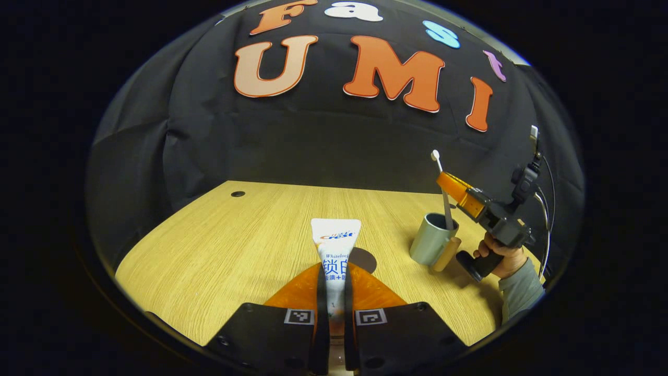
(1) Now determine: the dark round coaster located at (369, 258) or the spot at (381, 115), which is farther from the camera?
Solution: The spot at (381, 115)
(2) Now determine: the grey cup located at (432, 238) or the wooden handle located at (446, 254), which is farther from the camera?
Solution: The grey cup
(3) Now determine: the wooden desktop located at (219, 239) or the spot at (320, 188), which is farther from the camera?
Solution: The spot at (320, 188)
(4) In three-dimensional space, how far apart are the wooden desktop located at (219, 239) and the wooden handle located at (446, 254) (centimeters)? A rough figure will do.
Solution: Roughly 51 cm
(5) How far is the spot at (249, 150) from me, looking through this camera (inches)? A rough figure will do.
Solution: Roughly 26 in
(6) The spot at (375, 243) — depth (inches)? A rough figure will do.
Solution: Roughly 16 in
